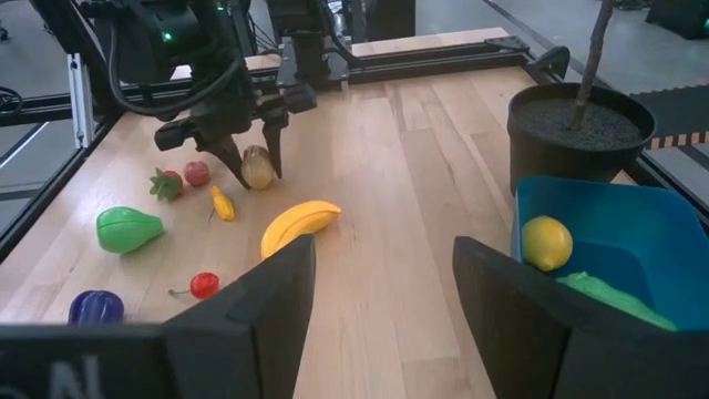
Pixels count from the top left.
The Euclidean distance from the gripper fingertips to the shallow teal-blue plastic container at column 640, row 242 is 33.0 centimeters.
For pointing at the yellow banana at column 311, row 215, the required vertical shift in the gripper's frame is down.
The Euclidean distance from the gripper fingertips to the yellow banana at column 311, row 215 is 26.4 centimeters.
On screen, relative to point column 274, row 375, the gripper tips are higher.
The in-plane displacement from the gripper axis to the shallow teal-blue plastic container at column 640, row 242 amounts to 25.1 centimeters to the right and 9.6 centimeters down.
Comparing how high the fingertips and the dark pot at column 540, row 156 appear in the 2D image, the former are lower.
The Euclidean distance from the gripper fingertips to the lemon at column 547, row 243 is 24.5 centimeters.
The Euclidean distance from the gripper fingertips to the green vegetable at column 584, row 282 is 24.6 centimeters.
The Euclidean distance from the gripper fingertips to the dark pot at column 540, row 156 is 26.9 centimeters.
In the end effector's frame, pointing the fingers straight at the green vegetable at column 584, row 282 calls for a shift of 17.1 centimeters to the right and 10.5 centimeters down.
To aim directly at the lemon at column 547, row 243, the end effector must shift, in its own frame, down.
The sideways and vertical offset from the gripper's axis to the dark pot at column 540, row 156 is 15.7 centimeters to the right and 2.3 centimeters down.
